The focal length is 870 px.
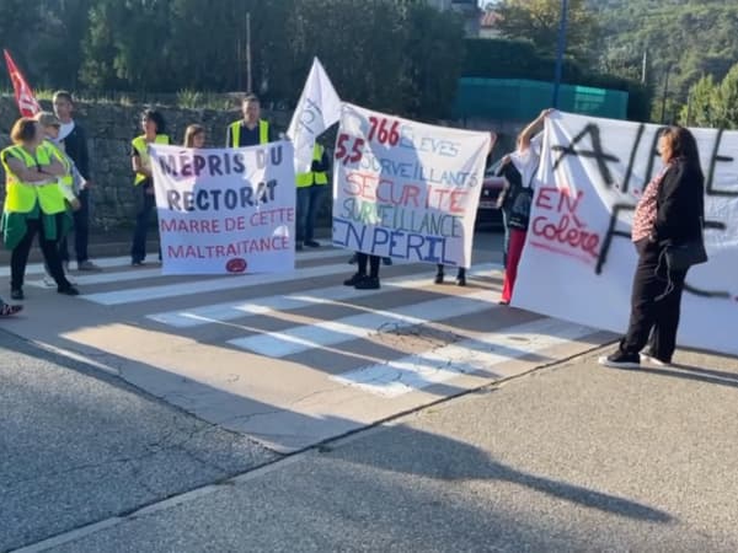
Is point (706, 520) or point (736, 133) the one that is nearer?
point (706, 520)

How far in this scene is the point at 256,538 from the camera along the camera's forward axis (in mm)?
3775

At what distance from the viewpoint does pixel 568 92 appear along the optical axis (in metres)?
30.9

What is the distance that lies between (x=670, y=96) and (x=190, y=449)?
221ft

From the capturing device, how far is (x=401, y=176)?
8664 mm

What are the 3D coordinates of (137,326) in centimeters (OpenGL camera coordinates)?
(-196, -42, -729)

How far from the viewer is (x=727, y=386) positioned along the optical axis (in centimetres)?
633

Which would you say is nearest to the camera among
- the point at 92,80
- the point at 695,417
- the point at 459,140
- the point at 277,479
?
the point at 277,479

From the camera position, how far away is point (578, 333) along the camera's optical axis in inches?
309

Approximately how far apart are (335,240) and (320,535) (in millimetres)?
5382

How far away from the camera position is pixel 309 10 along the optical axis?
20.8 meters

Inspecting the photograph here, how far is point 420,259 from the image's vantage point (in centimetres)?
867

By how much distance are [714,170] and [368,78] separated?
15693 millimetres

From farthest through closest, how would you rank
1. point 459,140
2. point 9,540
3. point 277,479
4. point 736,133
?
point 459,140 > point 736,133 > point 277,479 > point 9,540

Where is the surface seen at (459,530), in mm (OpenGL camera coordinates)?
(409, -1150, -3934)

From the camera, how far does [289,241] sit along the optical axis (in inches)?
348

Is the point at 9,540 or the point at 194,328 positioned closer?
the point at 9,540

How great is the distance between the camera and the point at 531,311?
26.4 feet

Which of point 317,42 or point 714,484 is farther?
point 317,42

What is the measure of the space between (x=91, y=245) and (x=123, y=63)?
9.39 m

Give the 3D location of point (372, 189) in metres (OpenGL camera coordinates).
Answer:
(0.03, 0.88, -8.77)

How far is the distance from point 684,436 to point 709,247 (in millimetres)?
2480

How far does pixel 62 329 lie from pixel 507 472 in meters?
4.06
